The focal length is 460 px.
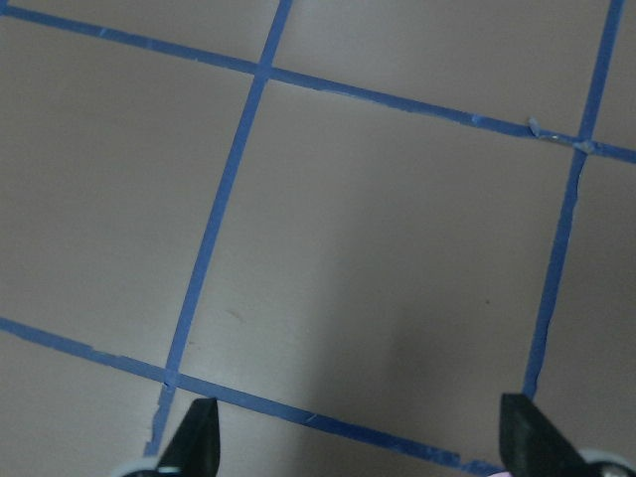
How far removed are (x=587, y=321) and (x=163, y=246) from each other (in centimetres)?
31.0

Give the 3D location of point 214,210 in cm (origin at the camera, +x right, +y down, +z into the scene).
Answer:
(-8.1, -2.3, 35.0)

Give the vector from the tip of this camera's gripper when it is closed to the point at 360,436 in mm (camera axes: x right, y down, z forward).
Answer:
(15, 78, 159)

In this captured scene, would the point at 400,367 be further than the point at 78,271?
No

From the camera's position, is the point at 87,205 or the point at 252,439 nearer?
the point at 252,439

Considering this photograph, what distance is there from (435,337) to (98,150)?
0.294 metres

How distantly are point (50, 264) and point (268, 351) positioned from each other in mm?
182

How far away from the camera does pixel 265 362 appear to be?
33.1cm

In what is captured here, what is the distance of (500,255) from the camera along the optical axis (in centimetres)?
32.9

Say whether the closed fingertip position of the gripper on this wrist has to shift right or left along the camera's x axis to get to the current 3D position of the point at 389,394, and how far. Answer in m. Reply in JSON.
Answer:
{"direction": "right", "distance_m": 0.035}

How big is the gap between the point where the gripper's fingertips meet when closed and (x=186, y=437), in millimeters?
63

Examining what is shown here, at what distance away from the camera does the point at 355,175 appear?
346mm

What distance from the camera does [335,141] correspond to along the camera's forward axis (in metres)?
0.351

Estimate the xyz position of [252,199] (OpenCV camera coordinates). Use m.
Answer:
(-0.051, -0.031, 0.349)

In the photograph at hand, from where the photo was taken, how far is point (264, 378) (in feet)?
1.080

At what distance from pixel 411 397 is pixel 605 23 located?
31.6cm

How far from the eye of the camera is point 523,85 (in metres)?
0.346

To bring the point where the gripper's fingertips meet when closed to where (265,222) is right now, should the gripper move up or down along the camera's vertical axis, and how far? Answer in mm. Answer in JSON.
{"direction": "up", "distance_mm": 71}

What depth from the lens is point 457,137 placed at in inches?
13.54

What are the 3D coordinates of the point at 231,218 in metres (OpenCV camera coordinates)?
(-0.068, -0.017, 0.348)

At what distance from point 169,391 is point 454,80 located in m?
0.313

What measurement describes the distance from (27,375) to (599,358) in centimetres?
41.1

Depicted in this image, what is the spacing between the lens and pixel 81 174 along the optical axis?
1.185ft

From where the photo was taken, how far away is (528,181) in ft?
1.101
